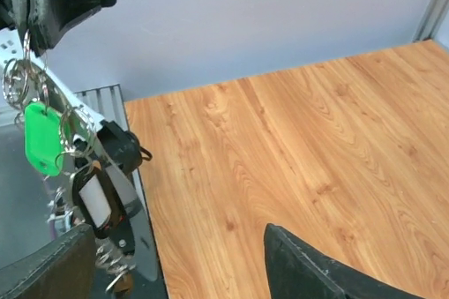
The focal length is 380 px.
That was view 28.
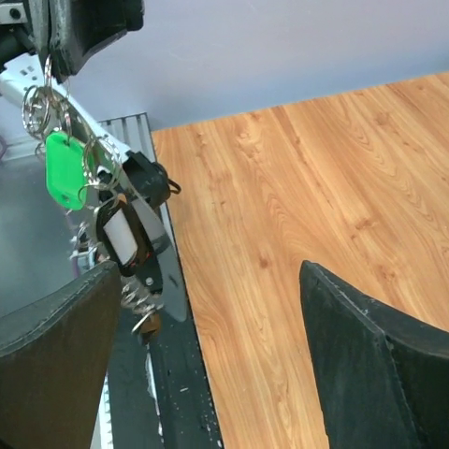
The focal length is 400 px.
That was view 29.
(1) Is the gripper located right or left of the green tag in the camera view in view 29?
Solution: Right
